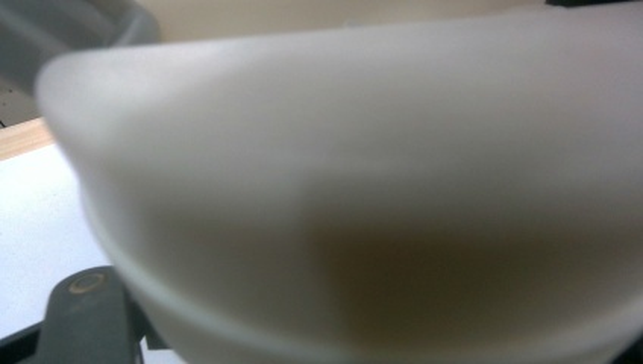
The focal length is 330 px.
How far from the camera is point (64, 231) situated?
168mm

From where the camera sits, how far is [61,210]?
0.586ft

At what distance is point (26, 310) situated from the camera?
13.1cm

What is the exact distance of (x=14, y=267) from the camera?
150 mm

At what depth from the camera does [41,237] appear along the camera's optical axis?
16.4 cm

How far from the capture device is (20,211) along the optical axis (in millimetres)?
178

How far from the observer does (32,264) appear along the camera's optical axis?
0.498 feet

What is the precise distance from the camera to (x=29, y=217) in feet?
0.573

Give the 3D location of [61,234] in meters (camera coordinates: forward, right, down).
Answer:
(0.166, -0.132, 0.026)

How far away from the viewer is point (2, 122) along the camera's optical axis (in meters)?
1.028
